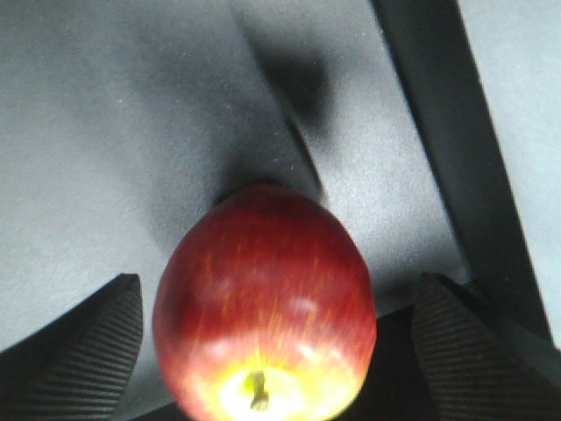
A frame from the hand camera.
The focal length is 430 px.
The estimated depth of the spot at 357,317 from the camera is 125 millimeters.
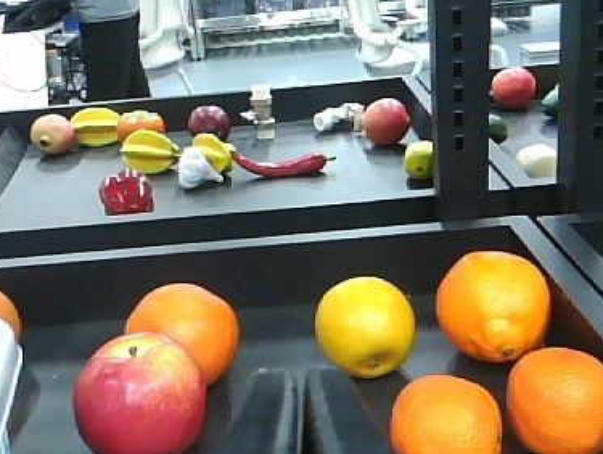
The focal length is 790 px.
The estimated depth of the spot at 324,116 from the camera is 1516 millimeters.
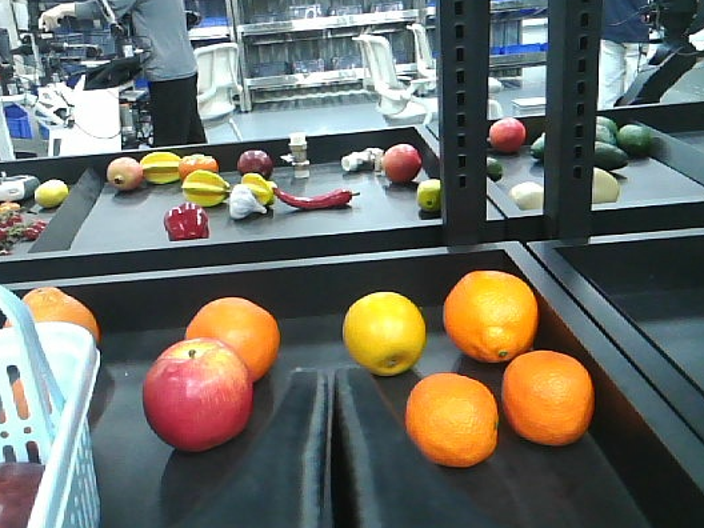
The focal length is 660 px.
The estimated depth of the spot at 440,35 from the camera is 772 millimeters.
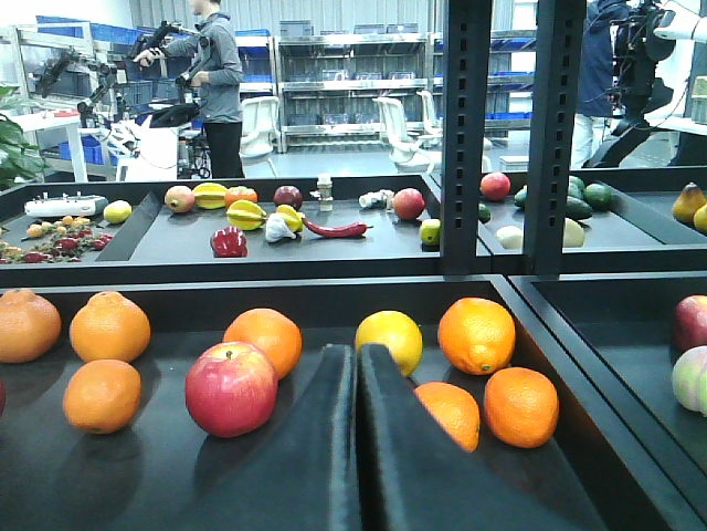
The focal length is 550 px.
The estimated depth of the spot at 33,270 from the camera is 934 millimeters.
